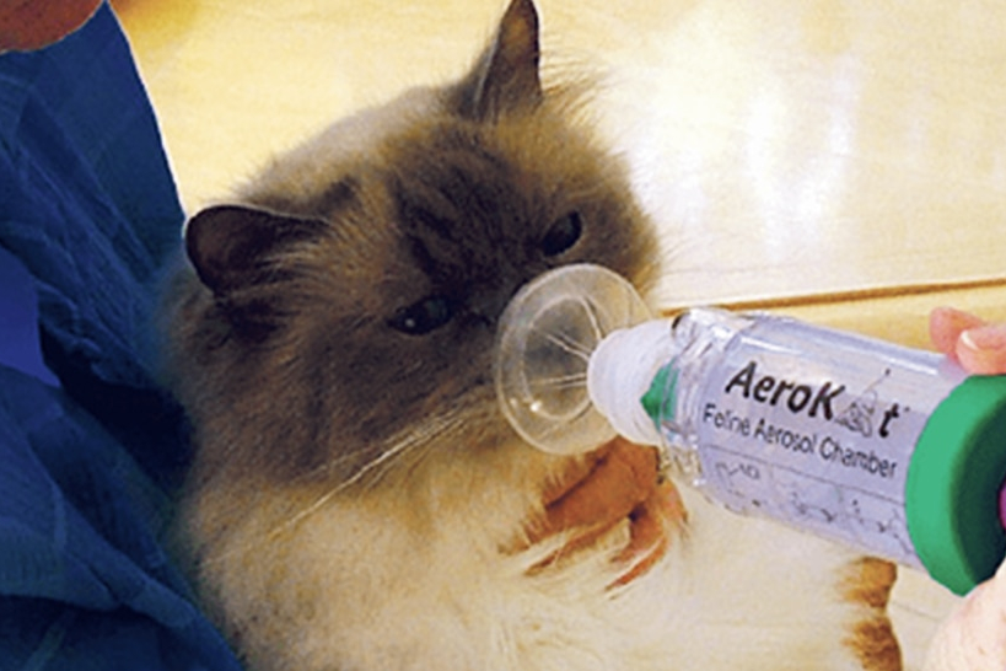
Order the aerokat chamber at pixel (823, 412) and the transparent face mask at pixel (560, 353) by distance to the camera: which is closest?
The aerokat chamber
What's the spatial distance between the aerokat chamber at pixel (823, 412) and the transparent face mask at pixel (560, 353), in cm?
13.8 centimetres
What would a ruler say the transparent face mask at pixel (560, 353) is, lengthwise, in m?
0.054 metres
